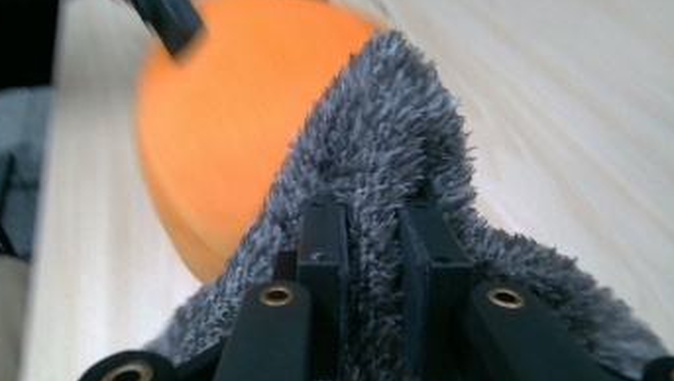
The distance from the camera to the surface at (30, 97) comes out to 151.5 centimeters.
Comparing how far the surface at (478, 201) and the surface at (594, 114) are from the camera, the nearer is the surface at (478, 201).
Comparing the surface at (535, 154) and the surface at (46, 273), the more distant object is the surface at (535, 154).
Of the surface at (274, 152) and the surface at (156, 303), the more remote from the camera is the surface at (156, 303).
The vector from the surface at (30, 97) to the surface at (535, 154) has a length of 180.1 centimeters.
The distance separating the surface at (478, 201) and the surface at (46, 273) is roughly 21.8 centimeters.
Taking depth into account, the surface at (156, 303) and the surface at (274, 152) are 10.8 centimeters apart.
